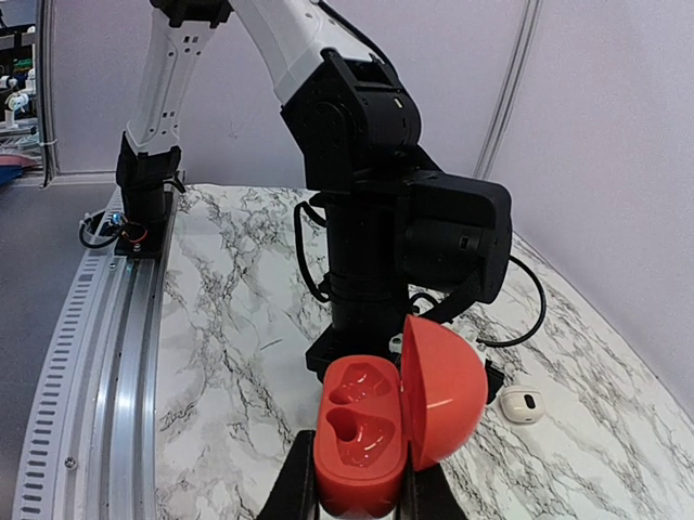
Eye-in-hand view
Query: What is the depth value of pixel [48, 88]? Tell me briefly.
Result: Looks like 20.0 inches.
Query: What's the depth to pixel [561, 51]? Answer in a sentence.
Result: The camera is 25.6 inches from pixel [561, 51].
Query: Find the depth of pixel [118, 373]. Tell me briefly.
Result: Around 12.2 inches.
Query: Figure out whether pixel [114, 122] or pixel [452, 412] is nearer the camera. Answer in a sentence.
Result: Pixel [452, 412] is closest.
Query: Looking at this photo, what's the depth of pixel [228, 159]? Answer in a sentence.
Result: That's 29.0 inches.
